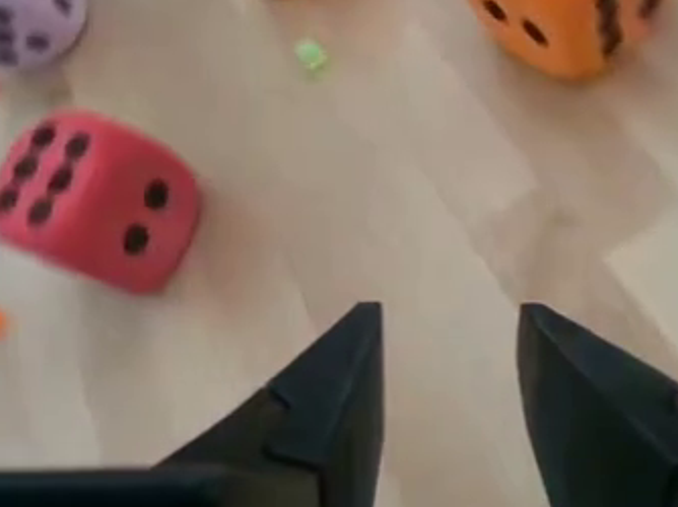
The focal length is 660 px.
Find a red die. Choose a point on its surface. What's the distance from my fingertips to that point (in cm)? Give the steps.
Where the fingertips would meet: at (461, 332), depth ~ 10.9 cm
Red die: at (96, 201), depth ~ 33.5 cm
Ahead = object depth - fingertip depth = 33.5 - 10.9 = 22.6 cm
Right of the fingertips ~ -16.4 cm
Down from the fingertips ~ -2.8 cm
Total distance = sqrt(ahead**2 + right**2 + down**2) = sqrt(22.6**2 + (-16.4)**2 + (-2.8)**2) = 28.1 cm
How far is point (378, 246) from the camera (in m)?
0.352
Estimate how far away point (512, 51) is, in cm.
36.2
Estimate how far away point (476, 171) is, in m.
0.349
